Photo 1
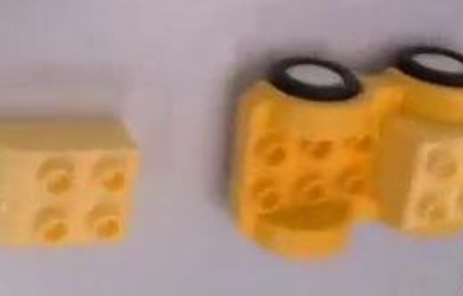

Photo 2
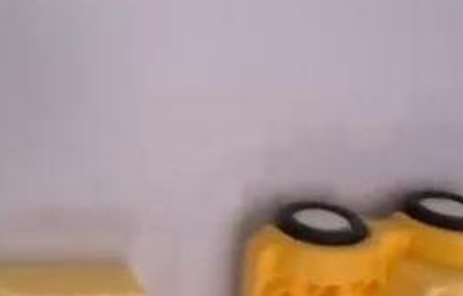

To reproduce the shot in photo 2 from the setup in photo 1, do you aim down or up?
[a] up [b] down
a

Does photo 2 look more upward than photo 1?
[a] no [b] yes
b

